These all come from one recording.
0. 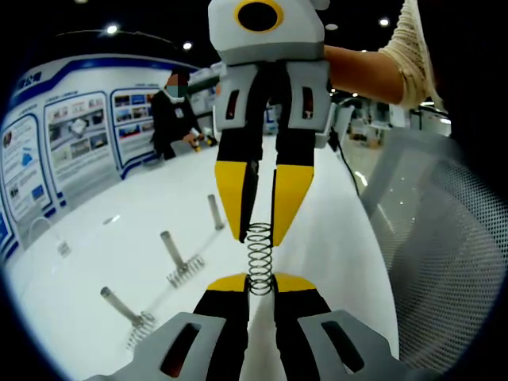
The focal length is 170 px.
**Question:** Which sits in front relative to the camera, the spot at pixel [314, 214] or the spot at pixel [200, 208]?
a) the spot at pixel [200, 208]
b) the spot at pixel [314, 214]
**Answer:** b

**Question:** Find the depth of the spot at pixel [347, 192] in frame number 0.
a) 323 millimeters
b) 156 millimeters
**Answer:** a

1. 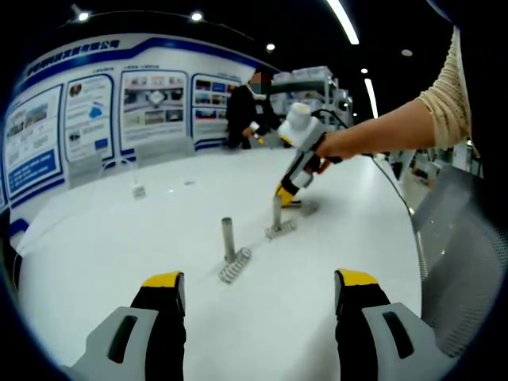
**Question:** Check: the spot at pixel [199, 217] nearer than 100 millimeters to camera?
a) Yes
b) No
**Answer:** b

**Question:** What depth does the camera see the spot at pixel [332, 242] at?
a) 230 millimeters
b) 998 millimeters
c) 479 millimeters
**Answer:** a

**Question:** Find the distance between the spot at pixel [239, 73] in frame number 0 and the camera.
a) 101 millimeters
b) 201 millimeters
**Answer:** a

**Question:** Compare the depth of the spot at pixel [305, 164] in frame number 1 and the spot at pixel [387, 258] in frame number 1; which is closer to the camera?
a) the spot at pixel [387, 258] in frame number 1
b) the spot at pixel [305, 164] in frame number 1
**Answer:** a

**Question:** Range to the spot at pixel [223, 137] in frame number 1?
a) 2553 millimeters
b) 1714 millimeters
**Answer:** a

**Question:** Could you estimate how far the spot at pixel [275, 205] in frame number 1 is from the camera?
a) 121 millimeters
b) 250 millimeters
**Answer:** b

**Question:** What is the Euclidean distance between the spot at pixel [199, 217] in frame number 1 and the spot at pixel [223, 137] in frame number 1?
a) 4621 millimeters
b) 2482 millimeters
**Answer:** b

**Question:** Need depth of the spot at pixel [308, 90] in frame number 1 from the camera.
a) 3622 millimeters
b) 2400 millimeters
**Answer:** b

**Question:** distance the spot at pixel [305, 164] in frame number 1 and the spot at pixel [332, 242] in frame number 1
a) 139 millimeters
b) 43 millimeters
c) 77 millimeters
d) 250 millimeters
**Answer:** a

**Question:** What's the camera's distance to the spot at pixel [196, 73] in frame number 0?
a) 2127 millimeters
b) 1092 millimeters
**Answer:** a

